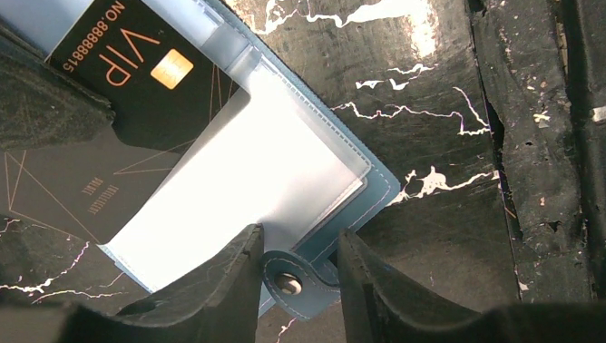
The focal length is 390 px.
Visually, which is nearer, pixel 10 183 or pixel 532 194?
pixel 10 183

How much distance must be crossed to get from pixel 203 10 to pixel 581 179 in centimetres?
15.0

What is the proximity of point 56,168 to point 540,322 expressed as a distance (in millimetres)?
140

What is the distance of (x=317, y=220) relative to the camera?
146 mm

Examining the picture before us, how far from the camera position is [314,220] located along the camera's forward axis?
0.479 ft

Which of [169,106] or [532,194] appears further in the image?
[532,194]

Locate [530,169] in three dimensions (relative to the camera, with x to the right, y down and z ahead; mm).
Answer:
(86, -1, 147)

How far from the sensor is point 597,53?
0.132 metres

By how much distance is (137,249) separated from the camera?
0.154m

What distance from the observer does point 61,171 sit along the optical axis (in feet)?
0.423

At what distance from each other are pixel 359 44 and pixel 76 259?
0.144 meters

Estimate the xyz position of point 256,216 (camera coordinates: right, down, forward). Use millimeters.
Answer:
(-17, 17, 147)

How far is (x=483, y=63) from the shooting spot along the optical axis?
0.447 feet

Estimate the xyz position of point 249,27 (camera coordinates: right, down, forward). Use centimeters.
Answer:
(-1.8, -4.9, 13.5)

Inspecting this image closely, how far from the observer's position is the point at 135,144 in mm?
132

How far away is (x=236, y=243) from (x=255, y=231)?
15mm

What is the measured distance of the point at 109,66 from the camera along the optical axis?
11.6cm

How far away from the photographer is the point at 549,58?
135 millimetres

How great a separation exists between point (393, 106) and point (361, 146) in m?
0.018

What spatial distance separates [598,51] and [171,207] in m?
0.160
